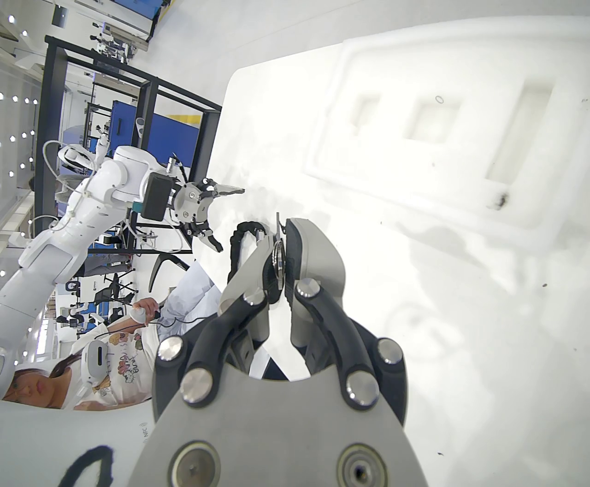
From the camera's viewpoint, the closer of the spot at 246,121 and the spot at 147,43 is the spot at 246,121.
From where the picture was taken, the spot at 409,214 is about 282 mm away.
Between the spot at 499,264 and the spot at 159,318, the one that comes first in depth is the spot at 499,264.
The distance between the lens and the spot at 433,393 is 247 mm.
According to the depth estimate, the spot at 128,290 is 3784 mm from the camera.
